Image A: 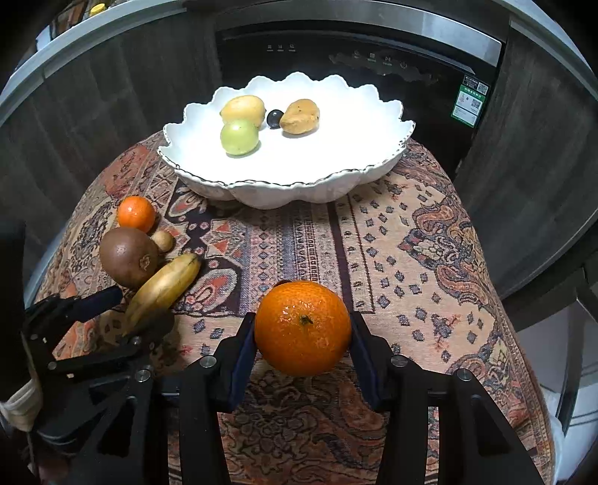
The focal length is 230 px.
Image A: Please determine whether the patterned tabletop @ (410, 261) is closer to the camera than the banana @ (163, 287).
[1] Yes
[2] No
2
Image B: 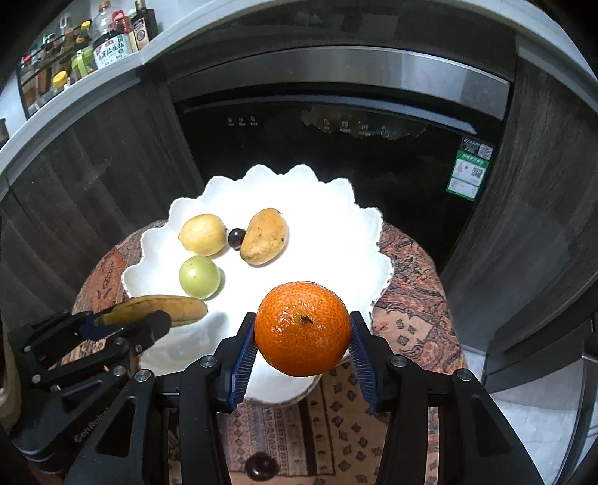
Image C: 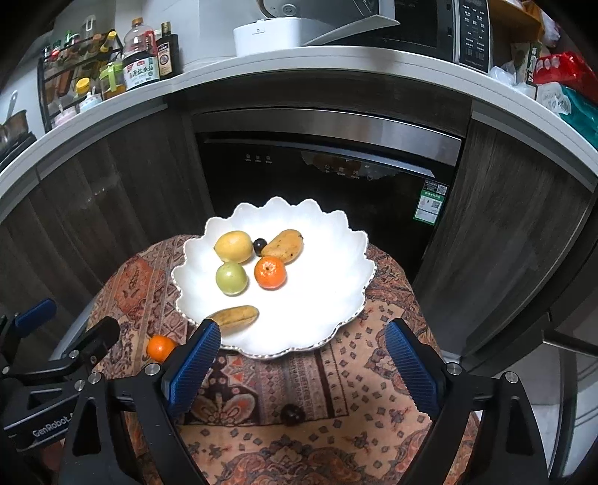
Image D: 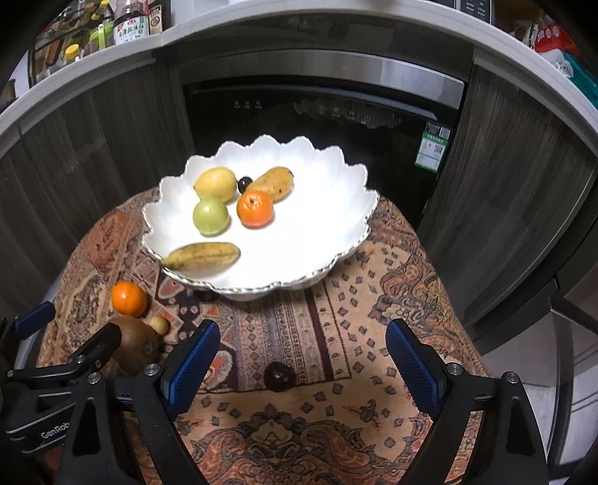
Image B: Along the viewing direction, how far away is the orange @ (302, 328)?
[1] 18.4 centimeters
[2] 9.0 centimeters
2
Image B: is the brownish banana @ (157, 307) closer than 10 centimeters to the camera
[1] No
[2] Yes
1
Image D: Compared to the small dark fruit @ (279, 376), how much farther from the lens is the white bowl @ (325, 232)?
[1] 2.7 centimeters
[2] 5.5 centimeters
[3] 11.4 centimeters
3
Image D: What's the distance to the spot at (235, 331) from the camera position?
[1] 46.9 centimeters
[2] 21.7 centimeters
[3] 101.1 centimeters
2
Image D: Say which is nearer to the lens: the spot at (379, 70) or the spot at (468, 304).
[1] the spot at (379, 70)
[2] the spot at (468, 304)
1
